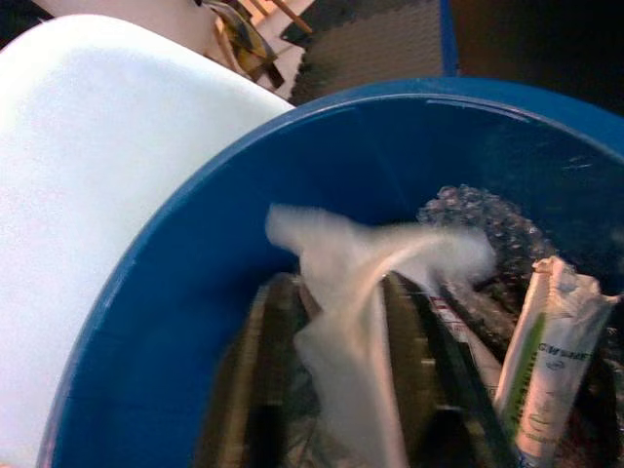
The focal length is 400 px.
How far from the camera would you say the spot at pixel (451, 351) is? 7.6 cm, roughly.
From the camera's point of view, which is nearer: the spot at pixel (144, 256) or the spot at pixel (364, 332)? The spot at pixel (364, 332) is closer to the camera.
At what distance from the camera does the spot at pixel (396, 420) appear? The depth is 8.3 cm.
